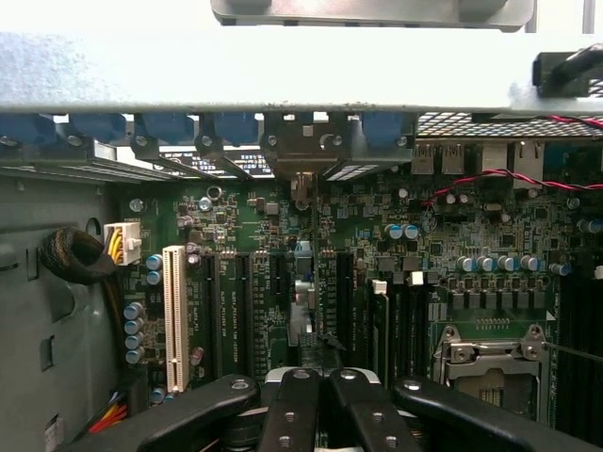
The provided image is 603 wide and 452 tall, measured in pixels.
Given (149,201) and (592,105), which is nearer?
(592,105)

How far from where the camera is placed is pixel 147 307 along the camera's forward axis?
0.226m

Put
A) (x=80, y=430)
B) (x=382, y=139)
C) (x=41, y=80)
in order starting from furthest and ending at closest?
(x=80, y=430) → (x=382, y=139) → (x=41, y=80)

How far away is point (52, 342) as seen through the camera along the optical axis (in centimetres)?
17.1

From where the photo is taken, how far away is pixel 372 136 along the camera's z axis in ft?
0.356

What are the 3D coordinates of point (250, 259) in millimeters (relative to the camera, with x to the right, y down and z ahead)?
(-31, 18, 225)

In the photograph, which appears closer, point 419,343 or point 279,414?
point 279,414

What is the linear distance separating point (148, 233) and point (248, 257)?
0.062 meters

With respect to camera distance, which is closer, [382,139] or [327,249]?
[382,139]

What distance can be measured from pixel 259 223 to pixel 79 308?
0.106 meters

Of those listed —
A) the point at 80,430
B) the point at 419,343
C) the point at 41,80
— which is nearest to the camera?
the point at 41,80

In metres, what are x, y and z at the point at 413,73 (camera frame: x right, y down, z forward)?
(0.023, -0.032, 0.076)

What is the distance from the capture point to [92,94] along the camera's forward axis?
0.074 m

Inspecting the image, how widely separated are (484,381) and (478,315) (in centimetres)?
4.3

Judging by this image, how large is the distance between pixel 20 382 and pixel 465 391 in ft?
0.785

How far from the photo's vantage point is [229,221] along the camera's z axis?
0.741 ft

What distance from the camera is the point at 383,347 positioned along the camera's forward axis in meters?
0.228

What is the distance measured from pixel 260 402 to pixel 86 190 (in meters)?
0.160

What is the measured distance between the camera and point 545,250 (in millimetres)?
233

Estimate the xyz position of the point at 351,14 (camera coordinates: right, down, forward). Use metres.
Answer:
(0.033, -0.138, 0.235)

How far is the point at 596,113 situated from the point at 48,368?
0.722 feet

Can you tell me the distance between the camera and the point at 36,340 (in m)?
0.161

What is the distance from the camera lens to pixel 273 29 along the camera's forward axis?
7.4cm
